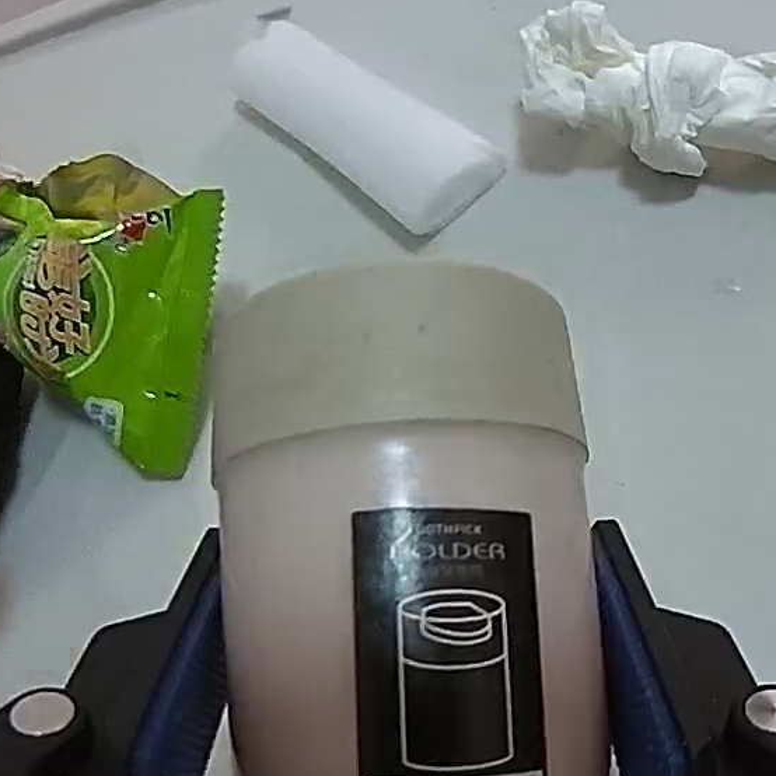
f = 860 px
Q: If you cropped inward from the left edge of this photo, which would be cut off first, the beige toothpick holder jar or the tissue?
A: the beige toothpick holder jar
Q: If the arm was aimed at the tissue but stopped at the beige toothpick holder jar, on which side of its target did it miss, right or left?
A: left
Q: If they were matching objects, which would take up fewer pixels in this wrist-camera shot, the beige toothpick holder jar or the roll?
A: the roll
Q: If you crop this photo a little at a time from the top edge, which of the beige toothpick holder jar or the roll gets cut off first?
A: the roll
